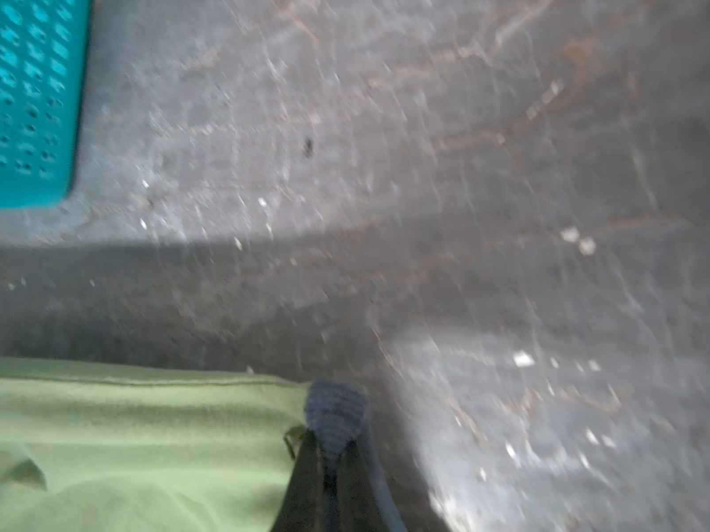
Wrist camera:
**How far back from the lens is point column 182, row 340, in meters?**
0.170 m or so.

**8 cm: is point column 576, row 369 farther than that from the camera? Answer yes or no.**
yes

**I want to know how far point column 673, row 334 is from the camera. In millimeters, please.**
Close to 125 mm.

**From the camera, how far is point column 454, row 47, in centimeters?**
About 13.9 cm.

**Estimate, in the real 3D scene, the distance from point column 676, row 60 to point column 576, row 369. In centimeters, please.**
Somewhere around 11.9 cm.

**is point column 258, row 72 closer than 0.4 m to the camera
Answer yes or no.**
yes

